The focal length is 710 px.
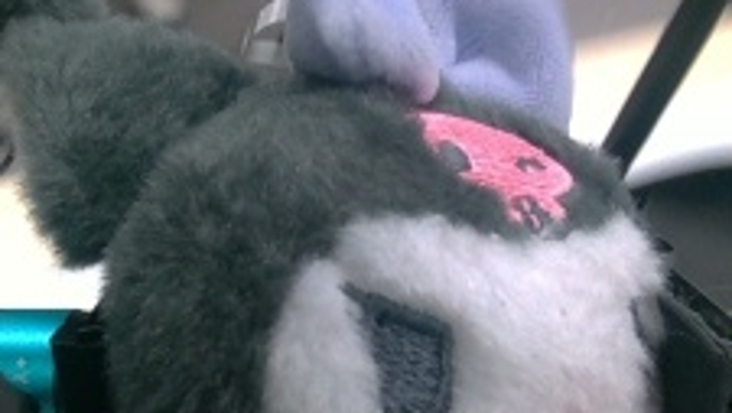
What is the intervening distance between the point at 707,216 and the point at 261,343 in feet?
0.972

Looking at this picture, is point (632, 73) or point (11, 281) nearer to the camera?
point (11, 281)

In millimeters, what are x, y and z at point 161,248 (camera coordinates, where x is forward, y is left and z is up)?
(72, 21, -4)

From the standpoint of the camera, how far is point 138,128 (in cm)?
8.7

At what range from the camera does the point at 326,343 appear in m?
0.065

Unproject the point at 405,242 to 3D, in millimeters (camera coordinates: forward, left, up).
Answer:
(68, -4, -4)

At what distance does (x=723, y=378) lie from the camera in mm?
74

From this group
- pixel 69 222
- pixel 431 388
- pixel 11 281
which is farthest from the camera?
pixel 11 281

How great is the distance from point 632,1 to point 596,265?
1.843 metres

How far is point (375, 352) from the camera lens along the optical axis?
0.215 feet

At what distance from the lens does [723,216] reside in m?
0.320

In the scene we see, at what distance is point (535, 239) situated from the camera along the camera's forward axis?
74mm

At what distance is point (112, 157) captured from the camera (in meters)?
0.087

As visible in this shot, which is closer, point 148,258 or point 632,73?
point 148,258

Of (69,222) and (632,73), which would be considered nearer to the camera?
(69,222)

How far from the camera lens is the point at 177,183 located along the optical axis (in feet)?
0.245

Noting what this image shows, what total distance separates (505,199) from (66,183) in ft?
0.175

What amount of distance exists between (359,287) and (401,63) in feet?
0.108

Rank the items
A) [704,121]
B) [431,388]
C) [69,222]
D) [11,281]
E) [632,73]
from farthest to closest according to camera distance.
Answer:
[632,73], [704,121], [11,281], [69,222], [431,388]

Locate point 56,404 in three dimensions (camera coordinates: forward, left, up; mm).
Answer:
(82, 38, -24)

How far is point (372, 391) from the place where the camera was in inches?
2.54

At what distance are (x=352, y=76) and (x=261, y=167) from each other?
0.020m

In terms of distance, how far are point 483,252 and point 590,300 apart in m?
0.013
